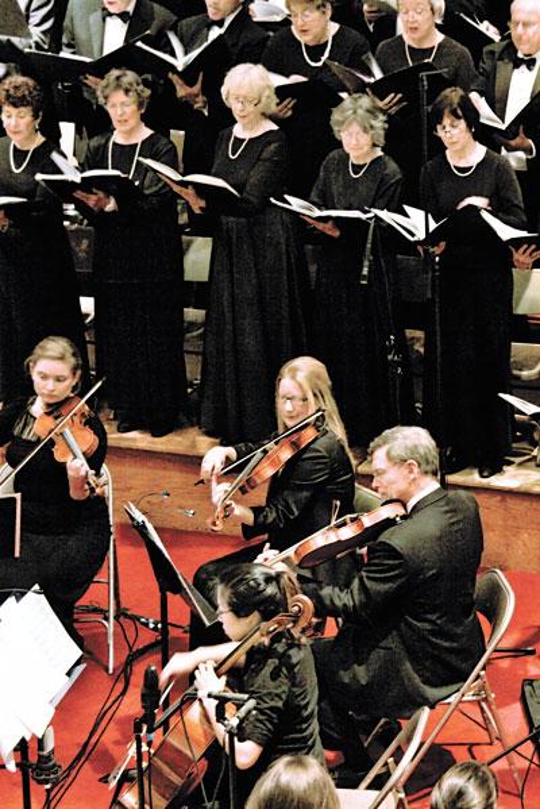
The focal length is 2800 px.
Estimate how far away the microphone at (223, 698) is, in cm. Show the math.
Opposite edges: (203, 693), (244, 703)
Actual size across the line of sight ≈ 10.7 cm
Size in pixels = √((244 − 203)² + (703 − 693)²) = 42 px
Depth = focal length × actual size / size in pixels = 2800 × 10.7 / 42 = 713.3 cm
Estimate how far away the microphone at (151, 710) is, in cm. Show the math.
Opposite edges: (150, 665), (150, 744)
Actual size across the line of sight ≈ 20.6 cm
Size in pixels = 744 − 665 = 79 px
Depth = focal length × actual size / size in pixels = 2800 × 20.6 / 79 = 730.1 cm
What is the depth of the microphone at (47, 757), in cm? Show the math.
Opposite edges: (51, 725), (40, 785)
Actual size across the line of sight ≈ 17.7 cm
Size in pixels = √((51 − 40)² + (785 − 725)²) = 61 px
Depth = focal length × actual size / size in pixels = 2800 × 17.7 / 61 = 812.5 cm
